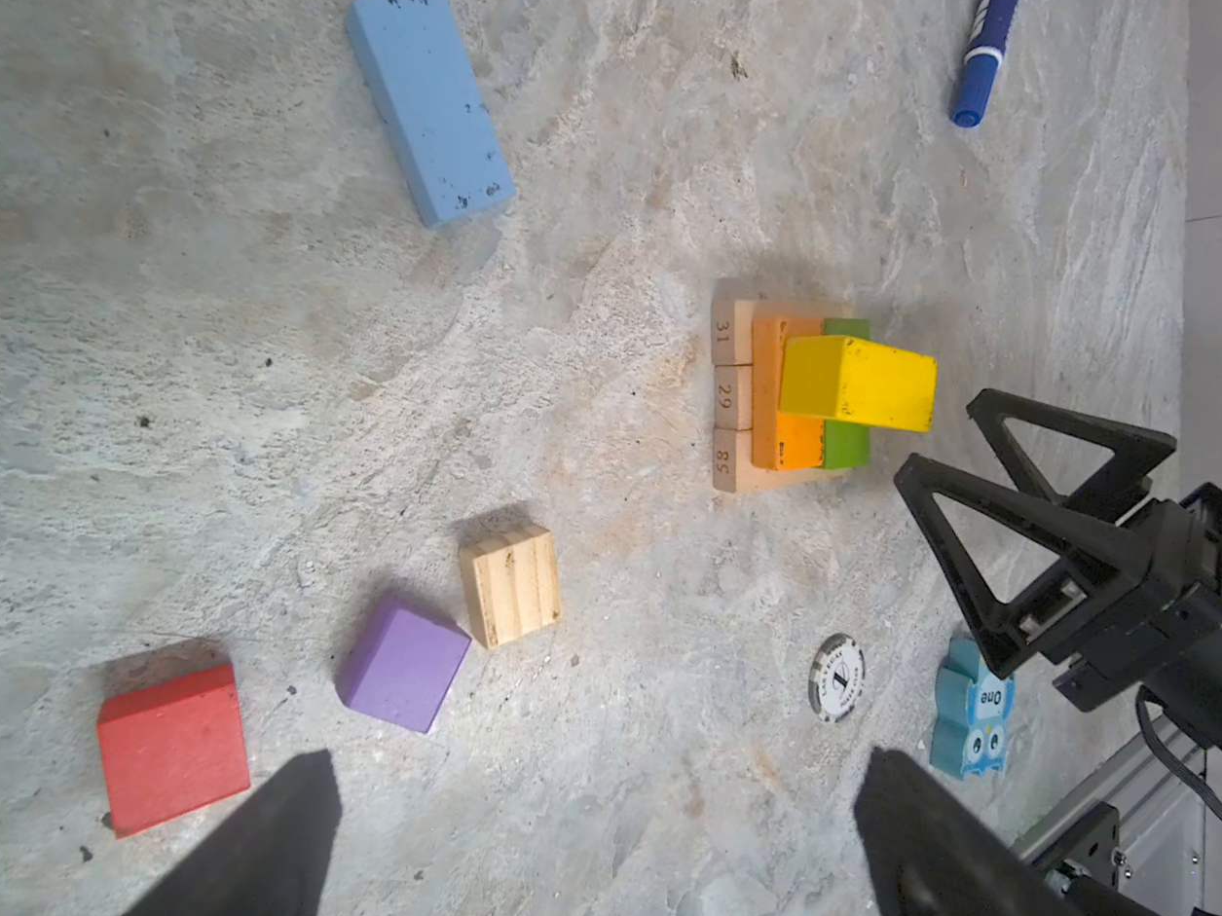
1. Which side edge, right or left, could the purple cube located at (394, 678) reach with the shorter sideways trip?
Left.
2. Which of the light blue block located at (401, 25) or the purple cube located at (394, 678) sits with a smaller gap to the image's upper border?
The light blue block.
